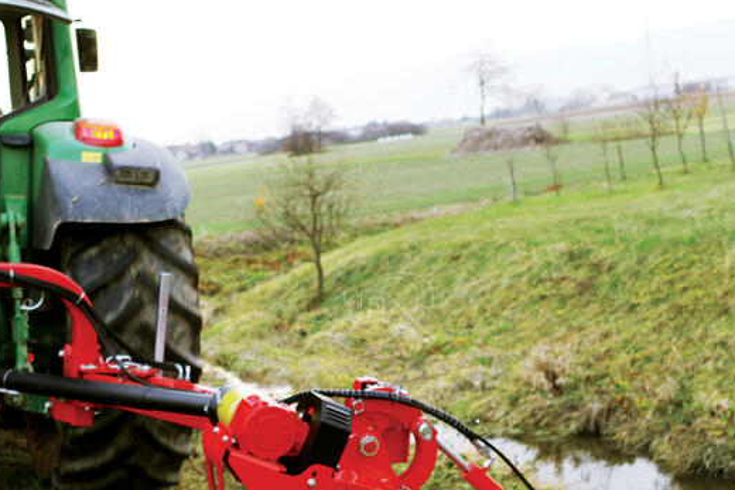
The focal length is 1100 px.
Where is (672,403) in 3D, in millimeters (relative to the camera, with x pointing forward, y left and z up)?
(8715, -2443, -1272)

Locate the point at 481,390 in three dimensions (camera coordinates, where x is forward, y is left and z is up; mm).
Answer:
(10078, -1053, -1350)

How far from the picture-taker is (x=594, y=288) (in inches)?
452

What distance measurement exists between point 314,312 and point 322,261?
256cm

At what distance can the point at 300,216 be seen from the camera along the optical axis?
1652 centimetres

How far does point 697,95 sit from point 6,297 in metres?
23.9

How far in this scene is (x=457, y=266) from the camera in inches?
549

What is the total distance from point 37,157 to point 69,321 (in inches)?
38.4

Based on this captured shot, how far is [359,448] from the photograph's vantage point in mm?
3871

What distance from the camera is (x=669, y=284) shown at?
1082 centimetres

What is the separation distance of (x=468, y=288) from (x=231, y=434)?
931 cm

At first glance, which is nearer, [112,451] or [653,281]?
[112,451]

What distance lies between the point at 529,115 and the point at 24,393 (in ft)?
155

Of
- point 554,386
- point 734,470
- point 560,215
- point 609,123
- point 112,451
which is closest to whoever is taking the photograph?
point 112,451

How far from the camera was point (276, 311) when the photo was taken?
1525 centimetres

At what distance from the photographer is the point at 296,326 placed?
14.4 m

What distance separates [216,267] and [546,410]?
1112 cm

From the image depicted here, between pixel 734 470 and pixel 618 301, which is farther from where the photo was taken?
pixel 618 301

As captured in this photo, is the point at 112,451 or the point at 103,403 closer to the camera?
the point at 103,403

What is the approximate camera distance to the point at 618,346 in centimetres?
1000

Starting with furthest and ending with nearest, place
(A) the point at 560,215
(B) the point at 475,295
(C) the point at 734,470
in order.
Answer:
(A) the point at 560,215, (B) the point at 475,295, (C) the point at 734,470

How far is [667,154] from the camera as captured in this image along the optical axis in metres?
28.7

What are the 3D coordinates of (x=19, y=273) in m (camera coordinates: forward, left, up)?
(4.35, 1.37, -0.12)
